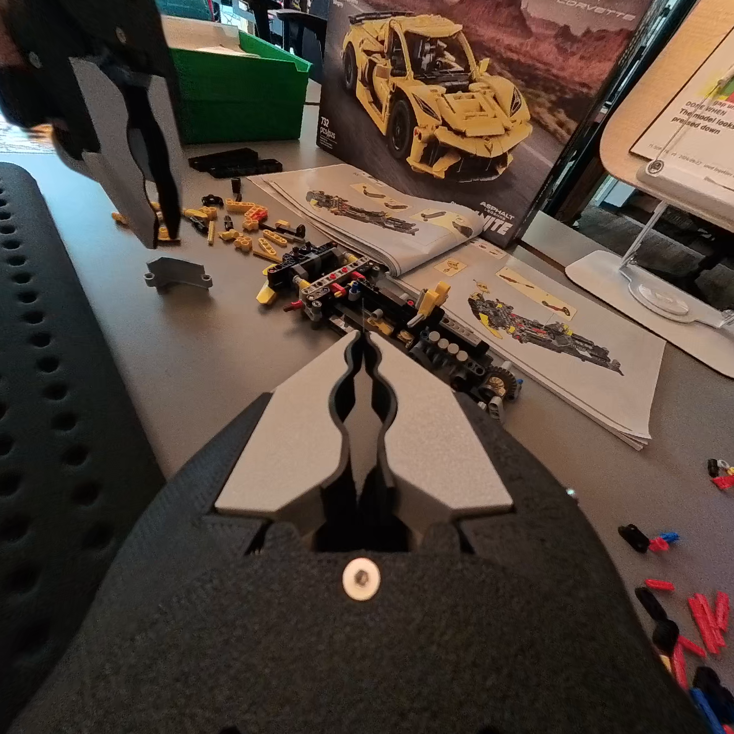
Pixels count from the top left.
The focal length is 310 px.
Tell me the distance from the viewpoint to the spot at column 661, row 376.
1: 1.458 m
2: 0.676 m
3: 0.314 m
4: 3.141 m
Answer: 3
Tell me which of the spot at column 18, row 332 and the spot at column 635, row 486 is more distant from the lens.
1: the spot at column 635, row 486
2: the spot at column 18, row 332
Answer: 1
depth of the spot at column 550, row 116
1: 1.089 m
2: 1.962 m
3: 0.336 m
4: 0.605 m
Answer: 3
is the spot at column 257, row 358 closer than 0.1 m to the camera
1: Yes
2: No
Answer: 2
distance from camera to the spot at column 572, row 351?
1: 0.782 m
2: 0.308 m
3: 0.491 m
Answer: 2
